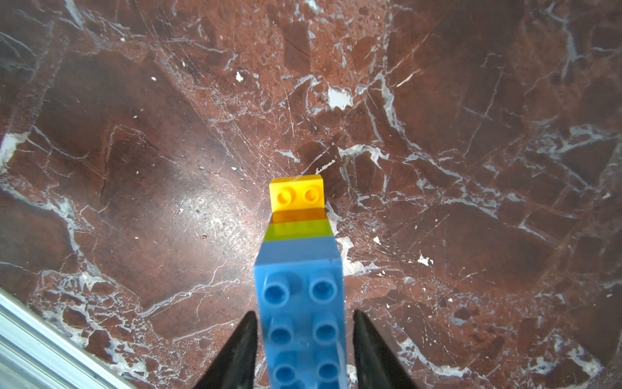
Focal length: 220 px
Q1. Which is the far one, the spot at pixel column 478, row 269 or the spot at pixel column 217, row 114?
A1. The spot at pixel column 478, row 269 is the more distant one.

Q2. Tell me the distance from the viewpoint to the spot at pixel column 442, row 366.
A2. I'd estimate 235mm.

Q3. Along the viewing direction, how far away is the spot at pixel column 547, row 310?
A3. Maybe 221mm.

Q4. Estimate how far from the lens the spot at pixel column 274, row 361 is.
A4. 80mm or so.

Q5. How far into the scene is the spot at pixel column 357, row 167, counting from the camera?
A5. About 184mm from the camera.

